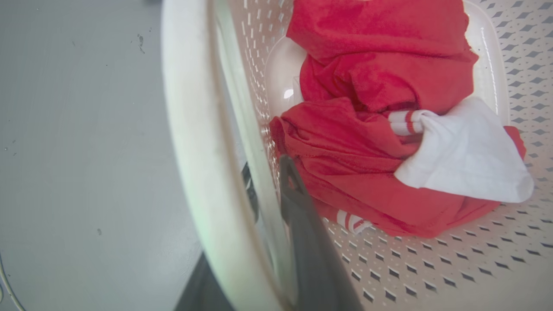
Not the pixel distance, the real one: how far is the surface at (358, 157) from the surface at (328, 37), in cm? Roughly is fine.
11 centimeters.
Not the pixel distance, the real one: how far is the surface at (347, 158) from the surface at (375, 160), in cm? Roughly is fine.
3 centimeters.
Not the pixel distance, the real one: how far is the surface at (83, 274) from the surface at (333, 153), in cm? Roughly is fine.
30 centimeters.
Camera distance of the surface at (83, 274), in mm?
227 millimeters.
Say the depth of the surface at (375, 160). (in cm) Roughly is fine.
19 centimeters.
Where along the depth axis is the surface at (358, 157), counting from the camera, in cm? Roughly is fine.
19 centimeters.
